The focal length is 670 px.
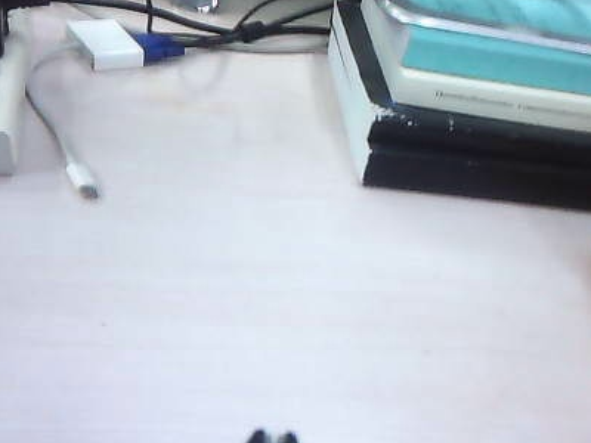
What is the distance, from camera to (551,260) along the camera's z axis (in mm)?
435

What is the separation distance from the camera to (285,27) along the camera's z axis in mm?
627

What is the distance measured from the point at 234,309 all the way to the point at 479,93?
0.775 feet

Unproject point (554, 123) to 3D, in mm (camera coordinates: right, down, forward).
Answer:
(189, -72, 476)

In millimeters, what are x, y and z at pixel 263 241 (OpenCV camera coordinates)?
(-18, 12, 396)

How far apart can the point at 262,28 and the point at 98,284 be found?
0.335m

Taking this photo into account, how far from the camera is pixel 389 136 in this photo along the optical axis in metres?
0.448

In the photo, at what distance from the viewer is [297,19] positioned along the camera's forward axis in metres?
0.642

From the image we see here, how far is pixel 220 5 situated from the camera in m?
0.651

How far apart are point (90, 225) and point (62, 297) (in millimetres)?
56

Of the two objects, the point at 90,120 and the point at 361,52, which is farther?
the point at 361,52

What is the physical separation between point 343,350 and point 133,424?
10.6cm

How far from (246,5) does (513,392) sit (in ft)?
1.521

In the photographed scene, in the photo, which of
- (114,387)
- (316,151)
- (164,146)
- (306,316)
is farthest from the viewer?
(316,151)

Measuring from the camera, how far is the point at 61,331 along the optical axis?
0.321m

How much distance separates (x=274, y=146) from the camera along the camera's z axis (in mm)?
479

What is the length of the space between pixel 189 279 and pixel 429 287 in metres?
0.137

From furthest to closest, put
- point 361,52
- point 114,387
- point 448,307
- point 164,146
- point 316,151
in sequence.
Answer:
point 361,52 → point 316,151 → point 164,146 → point 448,307 → point 114,387

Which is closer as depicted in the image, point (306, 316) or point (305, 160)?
point (306, 316)

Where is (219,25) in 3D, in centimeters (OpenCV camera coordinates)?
(-7.2, -18.4, 62.6)

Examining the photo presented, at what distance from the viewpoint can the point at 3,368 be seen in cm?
30.1

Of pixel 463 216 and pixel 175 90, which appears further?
pixel 175 90

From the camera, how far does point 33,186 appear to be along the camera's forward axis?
396 millimetres
